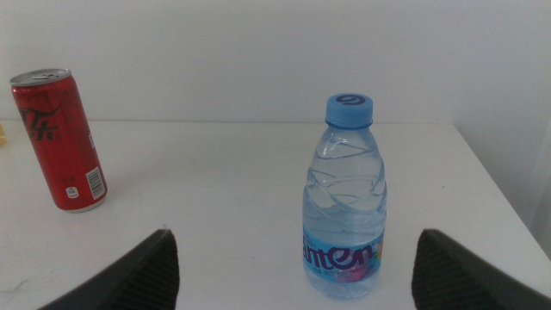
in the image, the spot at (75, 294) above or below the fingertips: Below.
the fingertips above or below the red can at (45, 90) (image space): Below.
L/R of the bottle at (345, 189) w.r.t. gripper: Right.
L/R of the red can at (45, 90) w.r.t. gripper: Left.
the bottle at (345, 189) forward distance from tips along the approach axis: 13.9 centimetres.
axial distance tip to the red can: 26.6 centimetres.
